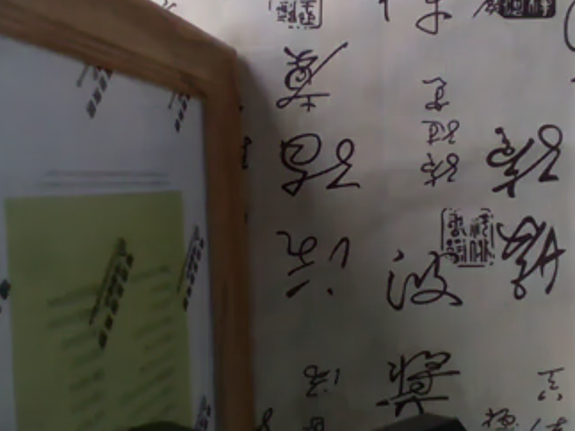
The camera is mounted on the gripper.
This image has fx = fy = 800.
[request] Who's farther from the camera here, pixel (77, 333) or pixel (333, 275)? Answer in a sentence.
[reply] Pixel (333, 275) is farther.
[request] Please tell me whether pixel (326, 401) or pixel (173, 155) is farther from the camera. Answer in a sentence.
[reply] Pixel (326, 401) is more distant.
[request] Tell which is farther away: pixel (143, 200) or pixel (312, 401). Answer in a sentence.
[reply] Pixel (312, 401), it's more distant.
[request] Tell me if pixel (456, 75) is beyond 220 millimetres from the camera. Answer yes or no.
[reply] yes
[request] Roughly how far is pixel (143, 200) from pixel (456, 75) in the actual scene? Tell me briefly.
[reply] Straight line: 211 millimetres.
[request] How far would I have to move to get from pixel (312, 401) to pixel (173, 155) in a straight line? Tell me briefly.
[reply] Just about 173 millimetres.
